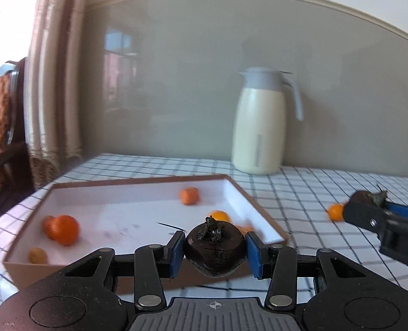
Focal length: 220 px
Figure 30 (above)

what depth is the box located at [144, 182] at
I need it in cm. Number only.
38.5

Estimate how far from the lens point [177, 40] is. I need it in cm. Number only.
59.6

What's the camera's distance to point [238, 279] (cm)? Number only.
22.8

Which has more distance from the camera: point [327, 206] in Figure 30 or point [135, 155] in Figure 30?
point [135, 155] in Figure 30

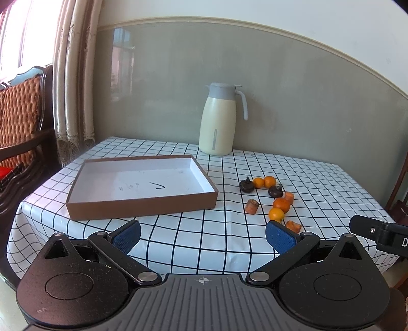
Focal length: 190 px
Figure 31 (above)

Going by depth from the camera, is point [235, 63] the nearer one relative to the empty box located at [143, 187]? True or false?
false

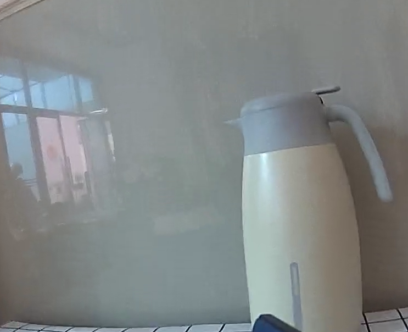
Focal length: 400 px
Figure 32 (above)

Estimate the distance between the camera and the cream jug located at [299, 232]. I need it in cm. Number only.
39.7

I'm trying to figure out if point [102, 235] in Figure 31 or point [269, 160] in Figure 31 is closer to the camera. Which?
point [102, 235] in Figure 31

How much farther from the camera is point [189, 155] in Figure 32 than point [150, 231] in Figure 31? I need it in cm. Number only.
20.8

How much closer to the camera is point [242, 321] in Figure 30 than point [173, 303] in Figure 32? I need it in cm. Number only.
51.0

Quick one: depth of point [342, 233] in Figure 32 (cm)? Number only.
40.5

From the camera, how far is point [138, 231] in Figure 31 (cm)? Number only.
12.8

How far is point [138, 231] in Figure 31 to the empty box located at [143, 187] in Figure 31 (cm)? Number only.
36.2

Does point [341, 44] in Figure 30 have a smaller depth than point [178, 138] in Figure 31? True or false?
true

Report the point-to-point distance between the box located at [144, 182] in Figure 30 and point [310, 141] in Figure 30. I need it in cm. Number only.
50.7

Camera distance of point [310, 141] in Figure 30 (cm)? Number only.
62.9

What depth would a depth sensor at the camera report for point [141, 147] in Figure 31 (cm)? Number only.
72.6

